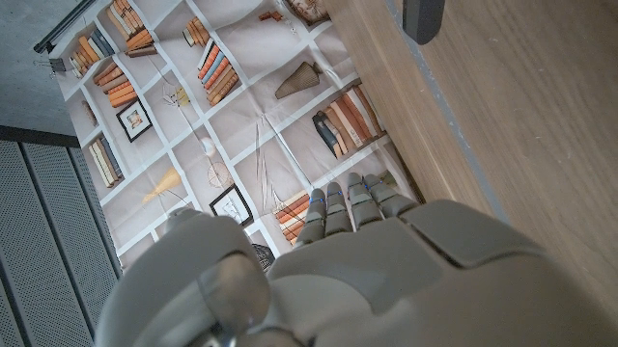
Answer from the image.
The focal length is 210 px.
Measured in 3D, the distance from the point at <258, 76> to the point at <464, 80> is 493 millimeters.
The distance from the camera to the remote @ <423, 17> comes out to 208 millimeters.
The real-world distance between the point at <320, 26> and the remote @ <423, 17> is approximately 427 millimeters.
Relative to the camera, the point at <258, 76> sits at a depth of 586 millimeters.
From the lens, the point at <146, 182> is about 640 millimeters away.
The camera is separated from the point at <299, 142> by 546 millimeters.
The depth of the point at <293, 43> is 576 millimeters.
